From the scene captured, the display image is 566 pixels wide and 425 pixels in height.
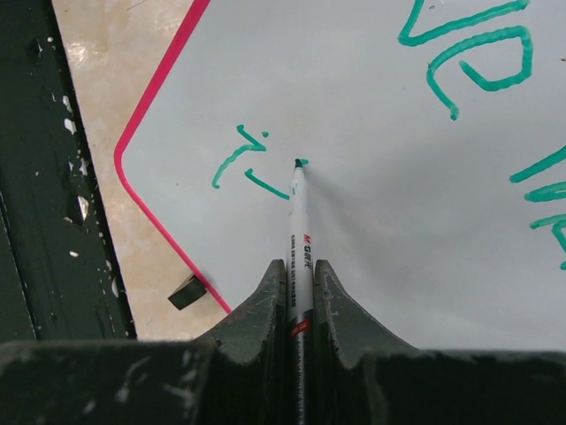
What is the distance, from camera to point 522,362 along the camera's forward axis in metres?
0.031

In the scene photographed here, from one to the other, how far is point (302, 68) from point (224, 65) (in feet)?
0.134

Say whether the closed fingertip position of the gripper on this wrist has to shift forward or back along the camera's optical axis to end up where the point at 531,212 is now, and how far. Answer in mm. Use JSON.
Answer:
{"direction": "back", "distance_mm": 18}

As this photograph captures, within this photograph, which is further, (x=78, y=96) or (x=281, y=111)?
(x=78, y=96)

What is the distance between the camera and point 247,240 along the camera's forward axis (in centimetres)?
22.9

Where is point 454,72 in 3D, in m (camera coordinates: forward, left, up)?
(0.123, -0.057, 0.047)

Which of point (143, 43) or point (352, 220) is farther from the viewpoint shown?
point (143, 43)

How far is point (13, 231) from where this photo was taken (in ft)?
0.970

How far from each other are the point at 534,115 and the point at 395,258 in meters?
0.083

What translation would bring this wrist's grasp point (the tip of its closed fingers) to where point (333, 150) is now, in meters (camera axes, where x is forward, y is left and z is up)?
(0.016, -0.014, 0.048)

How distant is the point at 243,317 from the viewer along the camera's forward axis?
0.087m

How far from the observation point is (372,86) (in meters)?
0.141

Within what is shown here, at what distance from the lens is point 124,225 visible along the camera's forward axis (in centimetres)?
30.2

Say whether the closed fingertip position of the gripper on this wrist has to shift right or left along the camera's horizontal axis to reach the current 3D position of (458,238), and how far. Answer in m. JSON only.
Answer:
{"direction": "right", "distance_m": 0.064}

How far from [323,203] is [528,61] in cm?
10.0

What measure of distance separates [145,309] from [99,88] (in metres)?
0.170

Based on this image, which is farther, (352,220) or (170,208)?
(170,208)

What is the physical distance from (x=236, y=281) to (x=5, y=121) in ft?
0.678

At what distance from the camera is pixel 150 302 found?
0.999 ft

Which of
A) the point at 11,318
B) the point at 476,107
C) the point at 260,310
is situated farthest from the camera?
the point at 11,318

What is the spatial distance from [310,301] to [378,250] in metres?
0.086

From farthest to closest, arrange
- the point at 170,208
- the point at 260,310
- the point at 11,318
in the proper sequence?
1. the point at 11,318
2. the point at 170,208
3. the point at 260,310

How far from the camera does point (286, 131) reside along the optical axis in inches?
6.87

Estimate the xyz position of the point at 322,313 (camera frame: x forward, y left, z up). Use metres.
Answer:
(0.089, -0.009, -0.024)

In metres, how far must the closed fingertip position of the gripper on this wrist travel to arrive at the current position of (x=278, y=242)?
0.067

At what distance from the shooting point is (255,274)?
9.50 inches

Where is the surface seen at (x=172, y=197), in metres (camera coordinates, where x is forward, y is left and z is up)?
(0.250, 0.070, 0.009)
